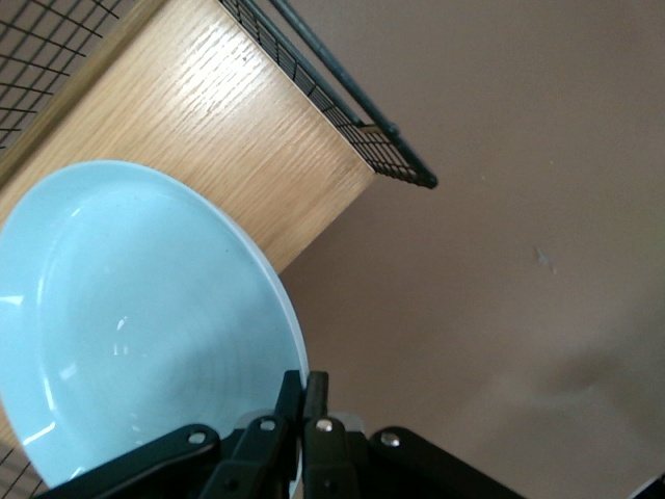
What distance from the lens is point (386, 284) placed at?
43.7cm

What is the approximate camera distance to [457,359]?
0.478 metres

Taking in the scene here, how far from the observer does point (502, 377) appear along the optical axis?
49.6cm

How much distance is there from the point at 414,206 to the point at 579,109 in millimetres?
200

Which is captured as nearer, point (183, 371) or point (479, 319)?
point (183, 371)

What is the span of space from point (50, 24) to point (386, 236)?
348mm

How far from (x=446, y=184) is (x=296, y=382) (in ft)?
1.051

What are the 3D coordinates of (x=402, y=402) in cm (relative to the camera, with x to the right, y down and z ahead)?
(8.1, 18.3, 48.4)

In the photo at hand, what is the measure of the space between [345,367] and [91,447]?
0.294 m

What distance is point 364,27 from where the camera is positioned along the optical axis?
1.194 ft

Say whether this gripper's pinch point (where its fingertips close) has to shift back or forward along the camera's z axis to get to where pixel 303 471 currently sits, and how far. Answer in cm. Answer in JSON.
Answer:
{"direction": "back", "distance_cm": 7.1}

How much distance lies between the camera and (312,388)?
14.2 centimetres

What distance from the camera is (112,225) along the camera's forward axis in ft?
0.523

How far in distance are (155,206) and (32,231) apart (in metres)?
0.059

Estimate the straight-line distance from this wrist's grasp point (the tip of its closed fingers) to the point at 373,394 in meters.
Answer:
0.334

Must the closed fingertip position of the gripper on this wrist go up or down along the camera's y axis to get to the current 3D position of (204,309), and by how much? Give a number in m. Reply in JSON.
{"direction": "up", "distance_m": 0.037}

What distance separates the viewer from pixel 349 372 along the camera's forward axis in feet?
1.511

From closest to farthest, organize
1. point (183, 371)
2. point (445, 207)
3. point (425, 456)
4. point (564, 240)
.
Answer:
point (425, 456) < point (183, 371) < point (445, 207) < point (564, 240)

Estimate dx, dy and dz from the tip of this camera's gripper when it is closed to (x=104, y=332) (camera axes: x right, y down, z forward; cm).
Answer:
(-9.1, -2.4, 1.2)

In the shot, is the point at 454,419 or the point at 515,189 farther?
the point at 454,419

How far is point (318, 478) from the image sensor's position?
90mm

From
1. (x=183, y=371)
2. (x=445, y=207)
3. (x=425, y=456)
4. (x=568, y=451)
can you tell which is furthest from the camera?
(x=568, y=451)

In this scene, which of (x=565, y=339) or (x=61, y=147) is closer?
(x=61, y=147)

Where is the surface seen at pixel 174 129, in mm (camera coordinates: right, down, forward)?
(-88, -67, 220)

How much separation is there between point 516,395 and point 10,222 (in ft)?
1.761

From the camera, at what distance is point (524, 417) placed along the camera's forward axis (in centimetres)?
51.9

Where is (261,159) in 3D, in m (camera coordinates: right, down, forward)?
(-0.042, -0.052, 0.231)
